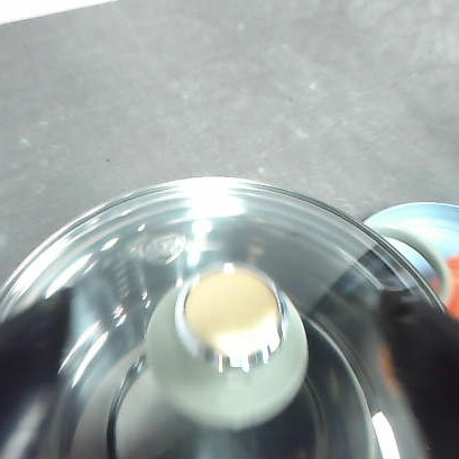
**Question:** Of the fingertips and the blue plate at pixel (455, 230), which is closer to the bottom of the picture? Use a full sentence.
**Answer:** The fingertips are closer to the bottom edge than the blue plate at pixel (455, 230).

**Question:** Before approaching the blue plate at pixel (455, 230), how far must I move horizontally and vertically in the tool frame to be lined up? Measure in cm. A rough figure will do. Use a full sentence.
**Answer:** To center the blue plate at pixel (455, 230) on the tool axis, the gripper moves 21cm to the right and 12cm down.

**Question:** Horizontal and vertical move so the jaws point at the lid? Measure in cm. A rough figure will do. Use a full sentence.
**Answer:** Depth aside, aligning with the lid needs a move of 0cm to the right and 5cm down.

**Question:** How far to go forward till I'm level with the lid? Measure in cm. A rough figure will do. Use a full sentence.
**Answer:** Moving straight along its axis, the tool tip reaches the level of the lid after 4cm.

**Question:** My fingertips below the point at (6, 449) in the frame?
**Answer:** No.

